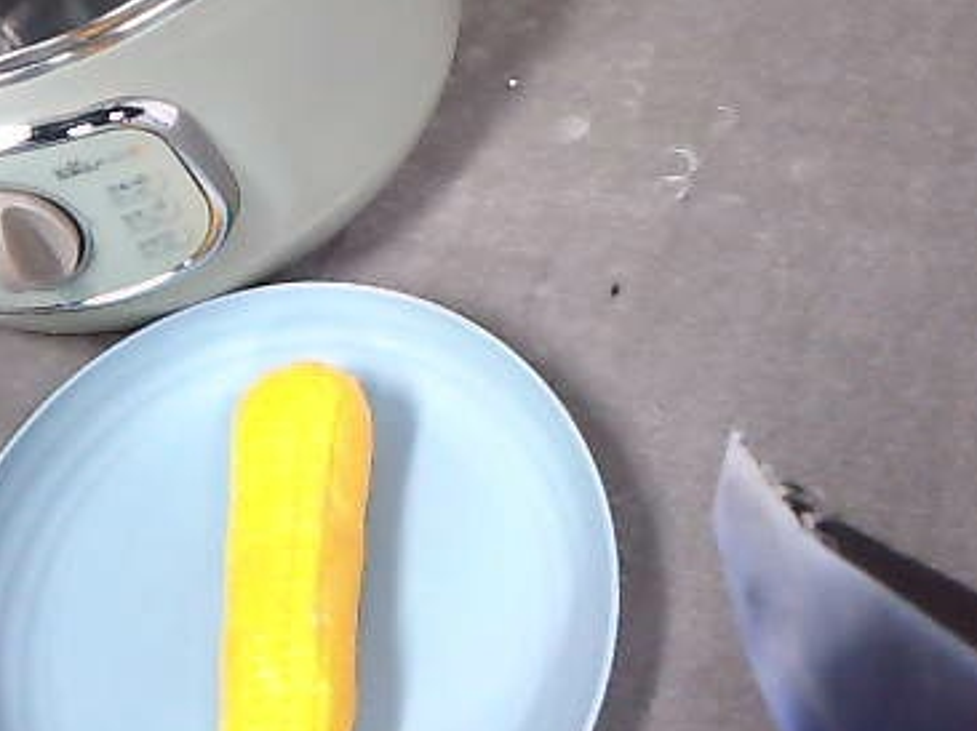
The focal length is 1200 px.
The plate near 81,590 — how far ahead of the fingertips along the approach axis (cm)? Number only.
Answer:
19.5
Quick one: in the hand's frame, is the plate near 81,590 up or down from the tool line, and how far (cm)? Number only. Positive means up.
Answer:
-15.5
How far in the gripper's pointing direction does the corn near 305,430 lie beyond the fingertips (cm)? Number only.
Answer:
18.6
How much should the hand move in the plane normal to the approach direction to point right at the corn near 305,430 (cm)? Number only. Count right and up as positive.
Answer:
-0.1, -9.4
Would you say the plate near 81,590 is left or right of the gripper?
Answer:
left
